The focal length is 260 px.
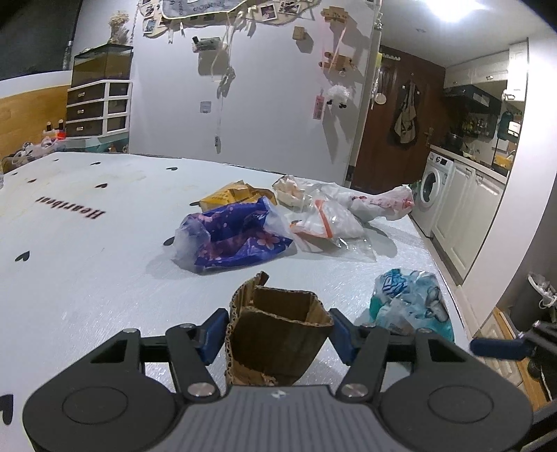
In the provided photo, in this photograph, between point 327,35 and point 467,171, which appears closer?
point 327,35

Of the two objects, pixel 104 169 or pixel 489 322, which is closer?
pixel 104 169

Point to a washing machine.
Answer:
(431, 191)

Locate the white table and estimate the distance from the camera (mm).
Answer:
(87, 243), 257 mm

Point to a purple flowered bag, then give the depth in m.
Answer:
(233, 236), 0.275 m

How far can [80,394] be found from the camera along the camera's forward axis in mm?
47

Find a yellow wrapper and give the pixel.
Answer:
(226,198)

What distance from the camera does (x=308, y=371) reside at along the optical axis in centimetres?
17.1

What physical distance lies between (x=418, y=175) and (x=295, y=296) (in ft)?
10.796

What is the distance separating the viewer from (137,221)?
1.042 feet

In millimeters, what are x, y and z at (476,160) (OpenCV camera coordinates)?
(1962, -930, 1895)

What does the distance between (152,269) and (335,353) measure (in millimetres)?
189

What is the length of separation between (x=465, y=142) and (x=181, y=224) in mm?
3375

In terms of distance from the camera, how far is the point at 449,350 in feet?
0.244

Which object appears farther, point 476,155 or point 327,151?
point 476,155

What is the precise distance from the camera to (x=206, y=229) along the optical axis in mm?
258

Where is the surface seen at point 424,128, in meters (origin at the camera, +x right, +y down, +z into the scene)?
(1.759, -1.515, 2.492)

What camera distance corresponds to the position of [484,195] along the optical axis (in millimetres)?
1394

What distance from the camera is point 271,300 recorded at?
6.19 inches

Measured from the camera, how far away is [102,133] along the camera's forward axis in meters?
0.936

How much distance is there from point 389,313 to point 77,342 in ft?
0.787
